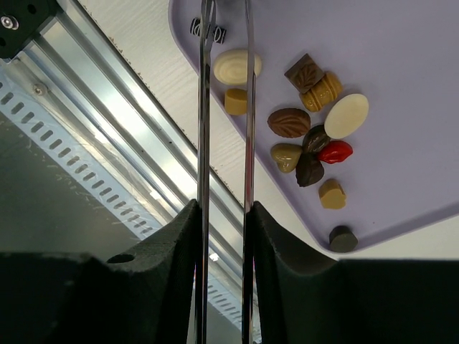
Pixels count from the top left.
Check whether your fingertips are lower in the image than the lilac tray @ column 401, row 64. Yes.
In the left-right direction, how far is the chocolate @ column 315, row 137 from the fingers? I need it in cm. Roughly 7.6 cm to the right.
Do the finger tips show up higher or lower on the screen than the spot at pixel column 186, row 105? In the picture, the finger tips appear lower than the spot at pixel column 186, row 105.
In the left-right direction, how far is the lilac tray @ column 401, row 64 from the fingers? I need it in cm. Roughly 13.5 cm to the right.
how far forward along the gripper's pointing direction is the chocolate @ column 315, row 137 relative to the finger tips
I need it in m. Approximately 0.096 m.
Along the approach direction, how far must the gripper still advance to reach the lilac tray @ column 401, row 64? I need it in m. Roughly 0.121 m ahead of the tips.
